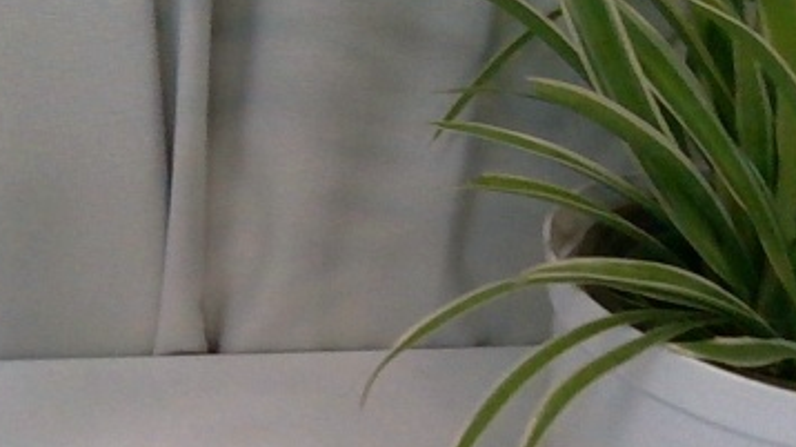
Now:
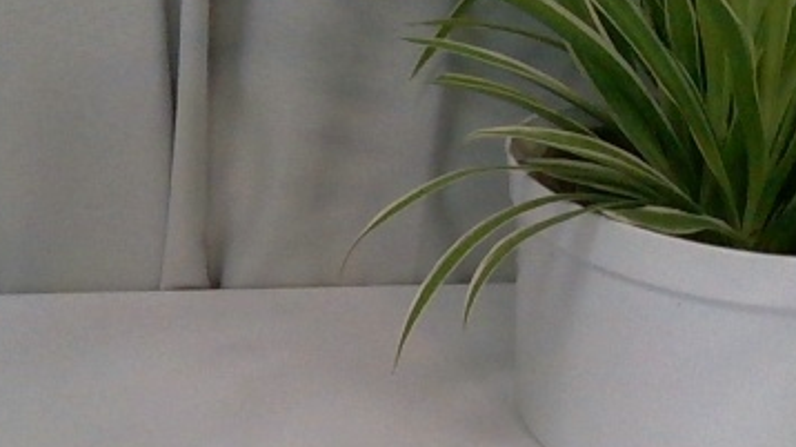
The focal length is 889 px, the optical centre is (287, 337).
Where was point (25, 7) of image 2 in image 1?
[3, 64]
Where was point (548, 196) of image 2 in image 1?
[603, 319]
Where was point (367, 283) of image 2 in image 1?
[378, 346]
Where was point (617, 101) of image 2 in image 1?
[672, 195]
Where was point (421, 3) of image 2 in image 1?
[446, 59]
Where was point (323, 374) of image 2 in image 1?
out of view
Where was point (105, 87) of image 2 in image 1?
[93, 149]
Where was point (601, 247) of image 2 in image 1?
[660, 379]
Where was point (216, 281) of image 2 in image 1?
[215, 344]
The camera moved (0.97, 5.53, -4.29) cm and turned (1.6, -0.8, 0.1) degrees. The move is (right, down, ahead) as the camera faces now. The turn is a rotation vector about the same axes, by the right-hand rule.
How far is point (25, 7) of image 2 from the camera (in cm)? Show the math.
Same point in image 1: (3, 64)
Lens distortion: small
Without the rotation = (3, 64) rotated by (-1.6, 0.8, -0.1) degrees = (18, 93)
Disparity in y = 93 - 7 = 86 px
Pixels from centre = 93 - 337 = -244 px
Depth = (focal length * move down - pixels from centre * move ahead) / disparity = (889 * 5.53 - (-244) * (-4.29)) / 86 = (4916.17 - 1046.76) / 86 = 3869.41 / 86 = 45.0 cm
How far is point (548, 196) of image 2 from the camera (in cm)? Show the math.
Same point in image 1: (603, 319)
Lens distortion: small
Without the rotation = (603, 319) rotated by (-1.6, 0.8, -0.1) degrees = (617, 343)
Disparity in y = 343 - 196 = 147 px
Pixels from centre = 343 - 337 = 6 px
Depth = (focal length * move down - pixels from centre * move ahead) / disparity = (889 * 5.53 - 6 * (-4.29)) / 147 = (4916.17 - (-25.74)) / 147 = 4941.91 / 147 = 33.6 cm
